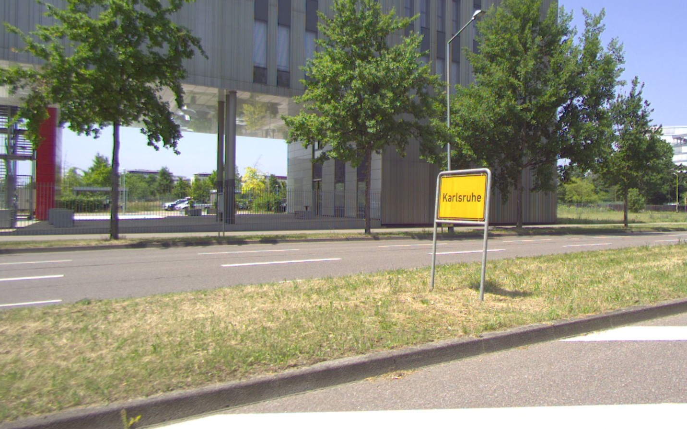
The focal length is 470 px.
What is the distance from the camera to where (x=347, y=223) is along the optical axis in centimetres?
2871

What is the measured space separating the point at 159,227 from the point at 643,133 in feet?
95.2

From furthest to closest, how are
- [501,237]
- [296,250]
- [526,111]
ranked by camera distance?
[526,111] > [501,237] > [296,250]

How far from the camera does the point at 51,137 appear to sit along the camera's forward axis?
32.2 meters

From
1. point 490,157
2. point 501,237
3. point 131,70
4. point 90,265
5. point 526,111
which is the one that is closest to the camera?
point 90,265

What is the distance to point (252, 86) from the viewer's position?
26.0 meters

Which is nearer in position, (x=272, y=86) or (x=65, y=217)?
(x=65, y=217)

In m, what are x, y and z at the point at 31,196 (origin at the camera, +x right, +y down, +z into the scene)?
(-20.01, -1.21, 32.75)

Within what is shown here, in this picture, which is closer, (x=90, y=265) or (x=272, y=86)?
(x=90, y=265)

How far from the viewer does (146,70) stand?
17.2 m

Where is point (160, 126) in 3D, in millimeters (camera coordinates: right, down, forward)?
(-6458, -3032, 17462)

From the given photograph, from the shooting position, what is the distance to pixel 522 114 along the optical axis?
75.5 ft

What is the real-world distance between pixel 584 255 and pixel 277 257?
7.43m

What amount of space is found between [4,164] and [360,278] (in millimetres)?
32819

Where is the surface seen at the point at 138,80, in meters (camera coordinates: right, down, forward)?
(-8.15, -5.19, 19.72)

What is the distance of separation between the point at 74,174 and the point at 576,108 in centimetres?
6806

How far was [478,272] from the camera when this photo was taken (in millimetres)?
7680

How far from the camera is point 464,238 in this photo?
1885cm

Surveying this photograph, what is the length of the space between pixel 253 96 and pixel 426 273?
2237cm

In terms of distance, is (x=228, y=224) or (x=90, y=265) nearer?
(x=90, y=265)

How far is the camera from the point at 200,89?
2626cm

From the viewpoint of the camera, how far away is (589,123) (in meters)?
22.8

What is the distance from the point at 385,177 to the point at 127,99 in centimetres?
1631
